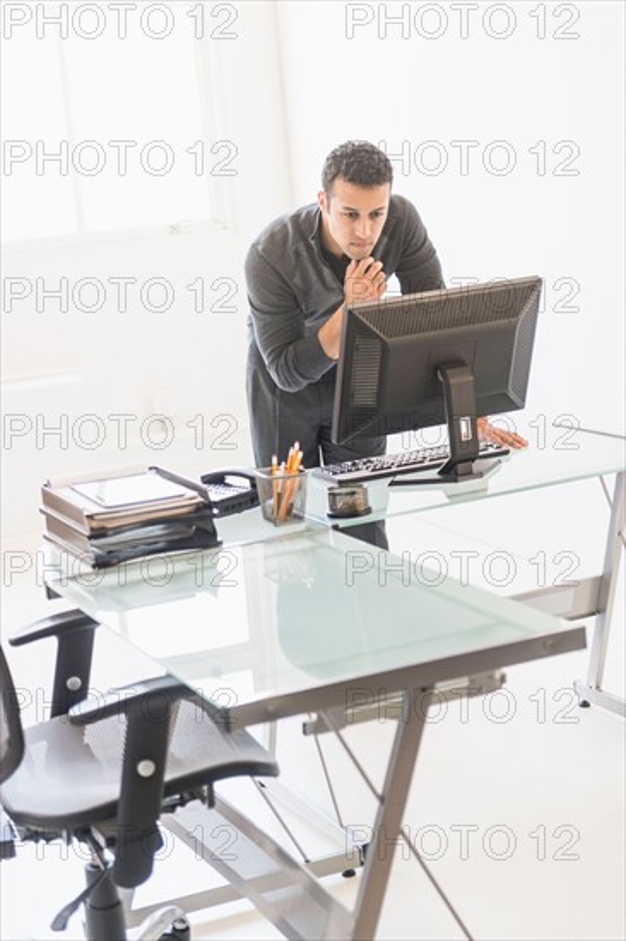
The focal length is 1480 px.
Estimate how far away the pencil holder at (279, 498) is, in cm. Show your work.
Edge pixels: (270, 467), (270, 523)
Actual size across the view ≈ 11.7 cm
Apparent size = 523 - 467 = 56 px
Distance = focal length · actual size / apparent size = 1480 · 11.7 / 56 = 309.2 cm
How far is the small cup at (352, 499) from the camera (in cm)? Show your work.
Edge pixels: (328, 505), (370, 505)
Actual size across the view ≈ 9.0 cm
Apparent size = 370 - 328 = 42 px
Distance = focal length · actual size / apparent size = 1480 · 9.0 / 42 = 317.1 cm
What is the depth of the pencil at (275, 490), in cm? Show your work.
Edge pixels: (275, 456), (275, 516)
Actual size across the view ≈ 12.6 cm
Apparent size = 516 - 456 = 60 px
Distance = focal length · actual size / apparent size = 1480 · 12.6 / 60 = 310.8 cm
